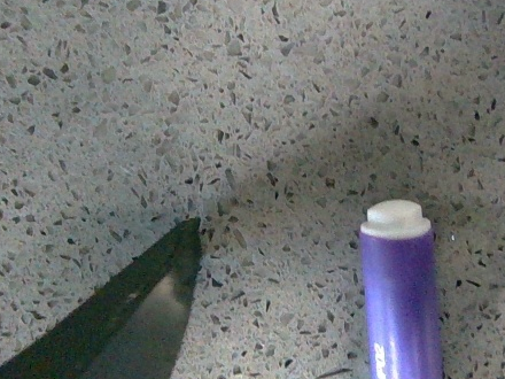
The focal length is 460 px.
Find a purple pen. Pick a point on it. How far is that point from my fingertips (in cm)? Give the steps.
Where the fingertips would meet: at (351, 242), depth ≈ 10.2 cm
Purple pen: at (397, 245), depth ≈ 9.2 cm
Forward = object depth − fingertip depth = 9.2 − 10.2 = -1.0 cm
Right of the fingertips ≈ 0.8 cm
Down from the fingertips ≈ -0.1 cm
Straight-line distance = √(forward² + right² + down²) = √((-1.0)² + 0.8² + (-0.1)²) = 1.3 cm
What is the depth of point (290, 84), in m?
0.103
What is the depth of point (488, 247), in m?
0.104
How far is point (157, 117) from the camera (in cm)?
10.3
